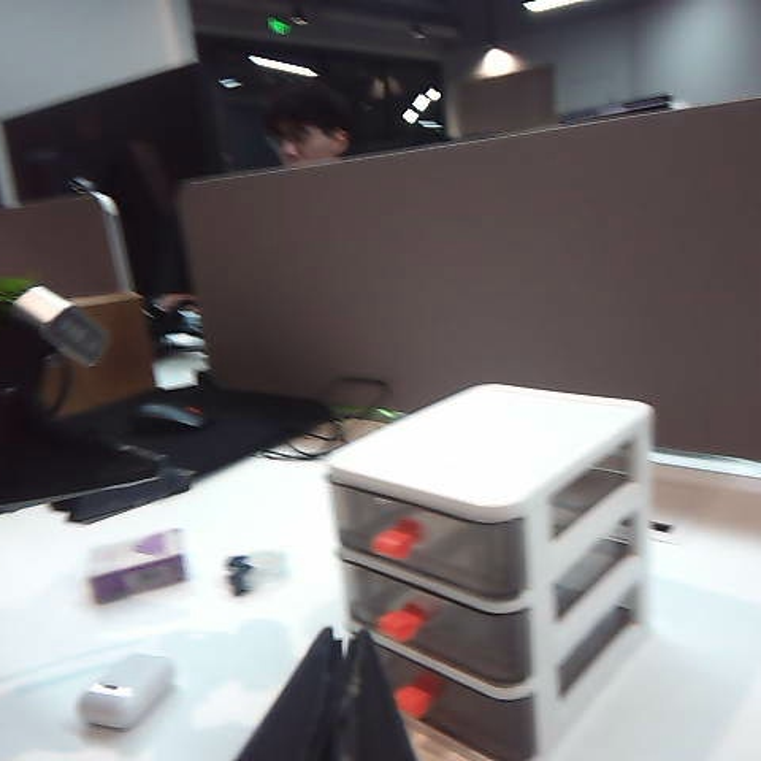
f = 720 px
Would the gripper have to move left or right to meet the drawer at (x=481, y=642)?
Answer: right
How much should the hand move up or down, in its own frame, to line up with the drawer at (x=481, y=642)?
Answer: down 22.6 centimeters
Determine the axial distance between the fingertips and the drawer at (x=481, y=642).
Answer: ~18.2 centimeters
